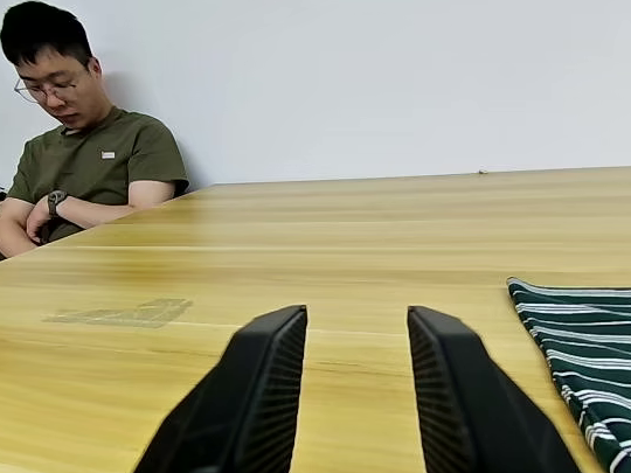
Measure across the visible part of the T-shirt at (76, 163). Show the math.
Actual span ≈ 42.2 cm
Opposite edges: (15, 175), (175, 145)
Span in pixels = √((175 − 15)² + (175 − 145)²) = 163 px
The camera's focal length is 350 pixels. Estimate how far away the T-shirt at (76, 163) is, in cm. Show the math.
Distance = focal length × actual span / span in pixels = 350 × 42.2 / 163 = 90.6 cm
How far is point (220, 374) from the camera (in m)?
0.065
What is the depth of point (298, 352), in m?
0.087
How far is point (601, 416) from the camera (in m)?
0.184
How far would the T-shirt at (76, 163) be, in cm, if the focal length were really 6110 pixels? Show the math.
Distance = focal length × actual span / span in pixels = 6110 × 42.2 / 163 = 1581.9 cm
